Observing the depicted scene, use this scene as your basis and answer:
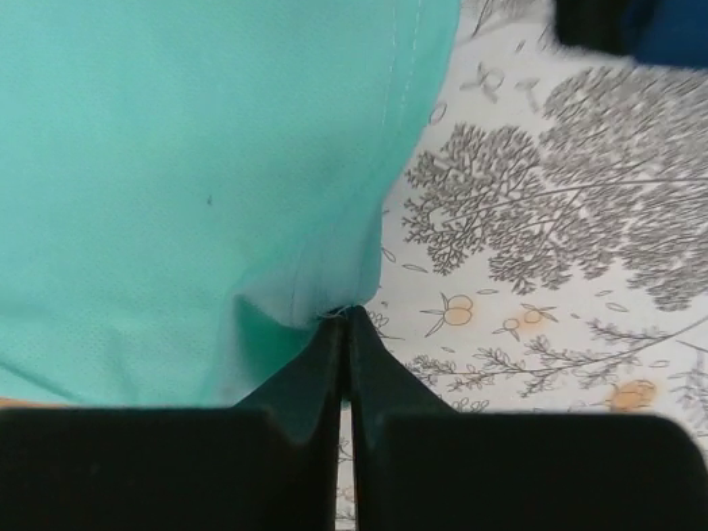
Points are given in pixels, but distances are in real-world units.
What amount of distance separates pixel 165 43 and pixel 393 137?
7.7 centimetres

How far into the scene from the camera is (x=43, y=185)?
18.5 centimetres

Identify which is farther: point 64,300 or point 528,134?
point 64,300

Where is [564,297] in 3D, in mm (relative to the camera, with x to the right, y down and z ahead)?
(83, 13, 209)

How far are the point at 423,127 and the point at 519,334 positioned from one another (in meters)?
0.10

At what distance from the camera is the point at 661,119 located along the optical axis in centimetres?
17.0

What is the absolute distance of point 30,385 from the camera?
0.23 metres

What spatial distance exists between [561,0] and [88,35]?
14.2 centimetres

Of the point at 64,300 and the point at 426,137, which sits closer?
the point at 426,137

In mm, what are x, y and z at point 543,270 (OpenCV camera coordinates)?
(72, 2, 203)

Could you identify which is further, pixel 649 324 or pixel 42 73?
pixel 649 324

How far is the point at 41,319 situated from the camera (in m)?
0.21

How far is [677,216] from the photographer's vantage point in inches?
7.43

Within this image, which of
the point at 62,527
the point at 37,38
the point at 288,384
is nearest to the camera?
the point at 62,527

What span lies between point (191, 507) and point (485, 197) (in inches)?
6.70

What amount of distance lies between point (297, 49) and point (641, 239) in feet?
0.46

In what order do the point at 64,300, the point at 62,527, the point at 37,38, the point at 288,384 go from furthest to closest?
the point at 64,300, the point at 37,38, the point at 288,384, the point at 62,527

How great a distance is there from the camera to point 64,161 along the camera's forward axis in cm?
18.0

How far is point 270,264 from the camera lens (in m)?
0.19

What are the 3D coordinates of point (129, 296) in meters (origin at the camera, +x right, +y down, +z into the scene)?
(-0.088, 0.012, 0.207)

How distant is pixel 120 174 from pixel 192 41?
2.11 inches

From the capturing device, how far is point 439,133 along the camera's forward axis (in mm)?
175

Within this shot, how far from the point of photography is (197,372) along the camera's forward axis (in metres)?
0.23
